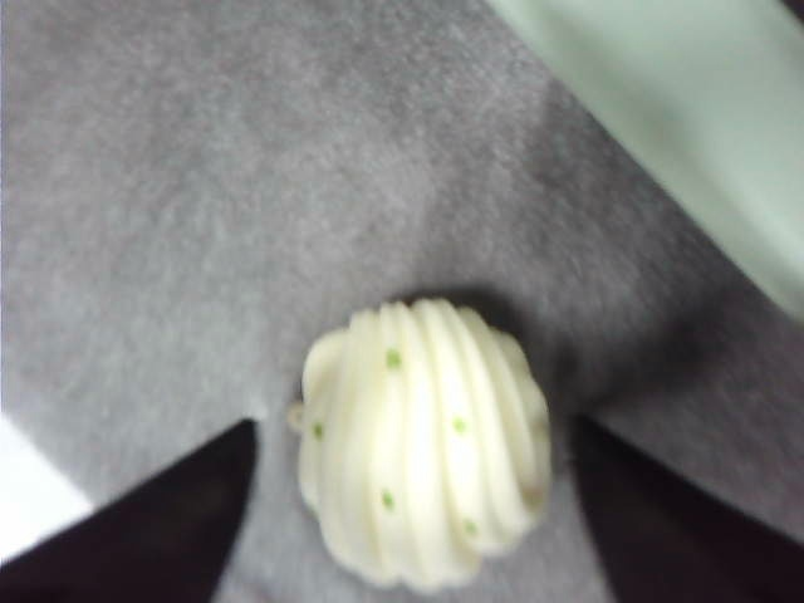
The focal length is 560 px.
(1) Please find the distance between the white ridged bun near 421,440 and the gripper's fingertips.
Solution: 0.019 m.
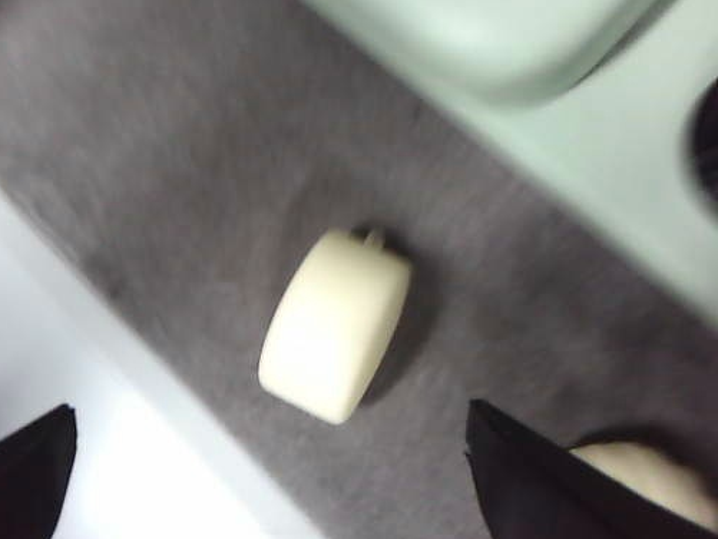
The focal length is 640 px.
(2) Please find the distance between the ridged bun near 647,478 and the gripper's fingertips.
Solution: 0.133 m.
